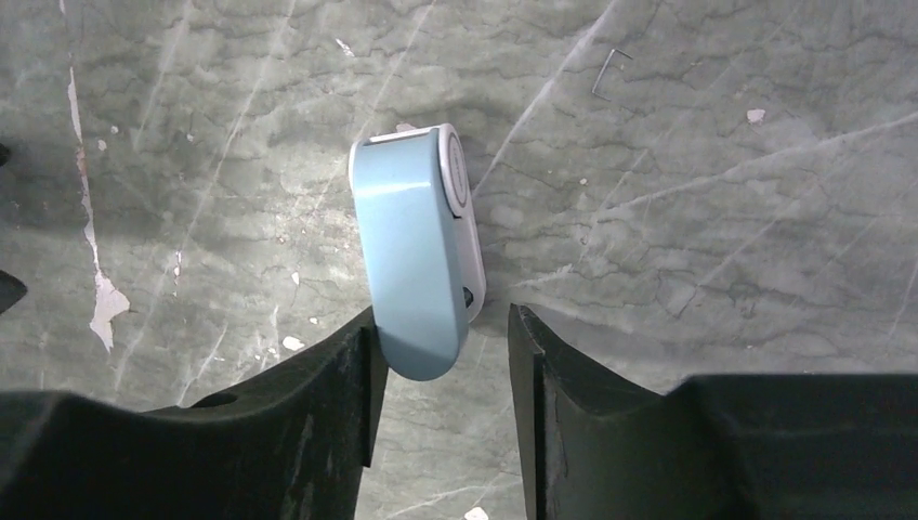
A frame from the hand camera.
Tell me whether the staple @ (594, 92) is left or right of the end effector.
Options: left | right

right

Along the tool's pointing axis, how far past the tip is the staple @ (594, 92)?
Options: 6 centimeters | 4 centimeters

4 centimeters

